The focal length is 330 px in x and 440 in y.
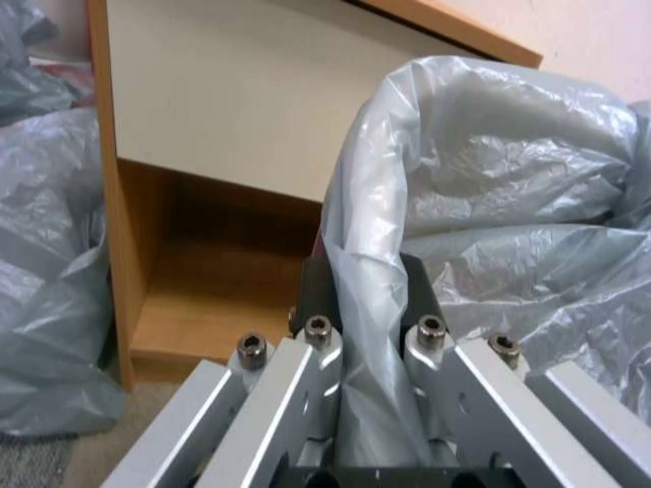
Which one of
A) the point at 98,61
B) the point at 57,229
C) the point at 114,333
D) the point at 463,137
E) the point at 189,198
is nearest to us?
the point at 463,137

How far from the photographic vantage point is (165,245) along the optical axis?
0.536 m

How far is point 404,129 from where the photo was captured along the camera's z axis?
10.6 centimetres

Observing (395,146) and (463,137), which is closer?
(395,146)

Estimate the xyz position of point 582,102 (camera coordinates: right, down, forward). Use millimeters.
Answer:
(97, -40, 125)

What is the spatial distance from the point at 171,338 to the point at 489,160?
0.424 meters

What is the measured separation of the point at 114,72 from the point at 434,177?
0.872 feet

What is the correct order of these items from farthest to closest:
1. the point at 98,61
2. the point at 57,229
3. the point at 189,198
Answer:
the point at 189,198, the point at 57,229, the point at 98,61

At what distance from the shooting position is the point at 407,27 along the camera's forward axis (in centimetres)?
27.8

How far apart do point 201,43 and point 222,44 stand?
1.7 centimetres

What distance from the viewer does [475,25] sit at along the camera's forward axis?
0.905 ft

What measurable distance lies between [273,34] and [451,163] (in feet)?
0.634

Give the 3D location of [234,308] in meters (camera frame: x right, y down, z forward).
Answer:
(-0.137, 0.075, 0.500)

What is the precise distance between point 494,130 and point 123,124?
295 mm

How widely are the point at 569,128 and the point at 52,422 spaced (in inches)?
19.49

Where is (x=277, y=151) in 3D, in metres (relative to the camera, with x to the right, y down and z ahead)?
(-0.046, -0.065, 0.320)

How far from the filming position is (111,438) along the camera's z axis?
407mm

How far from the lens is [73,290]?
371mm

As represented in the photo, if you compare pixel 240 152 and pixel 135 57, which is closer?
pixel 135 57

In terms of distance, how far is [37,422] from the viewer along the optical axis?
1.172ft

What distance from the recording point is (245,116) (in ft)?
0.985

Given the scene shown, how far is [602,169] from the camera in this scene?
0.139 meters

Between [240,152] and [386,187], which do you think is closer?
[386,187]
